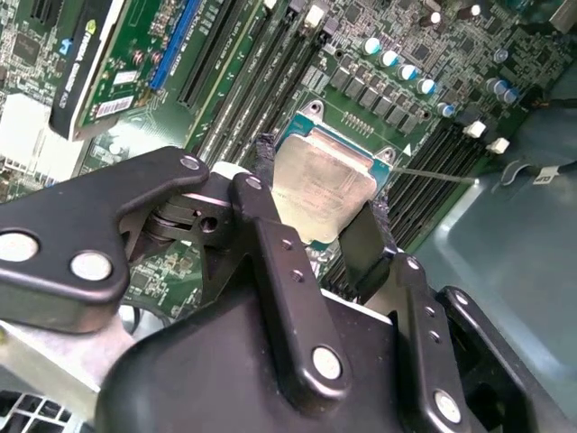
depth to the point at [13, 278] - 51 mm
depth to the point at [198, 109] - 212 mm
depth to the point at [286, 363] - 59 mm
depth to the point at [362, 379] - 70 mm
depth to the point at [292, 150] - 135 mm
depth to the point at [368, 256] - 133 mm
